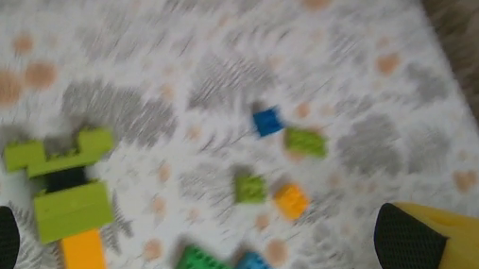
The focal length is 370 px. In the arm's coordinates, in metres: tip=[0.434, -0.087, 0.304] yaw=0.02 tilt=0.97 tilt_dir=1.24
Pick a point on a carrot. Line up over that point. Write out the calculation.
Carrot: pixel (83, 256)
Where the gripper would land: (52, 250)
Error right in the image ≈ 0.022 m
Error up in the image ≈ -0.005 m
Image right, in the arm's axes = (cos(yaw), sin(yaw)) = (cos(0.02), sin(0.02)) = (1.000, 0.020)
Image up, in the arm's axes = (-sin(yaw), cos(yaw)) = (-0.020, 1.000)
Move = error right × image right + error up × image up = 0.022 × (1.000, 0.020) + (-0.005) × (-0.020, 1.000) = (0.022, -0.005) m
Goal = tip + move = (0.434, -0.087) + (0.022, -0.005) = (0.456, -0.092) m
Distance to move = √(0.022² + (-0.005)²) = 0.023 m
Lined up before moving (within 0.02 m)? 0.023 ≥ 0.02, so no
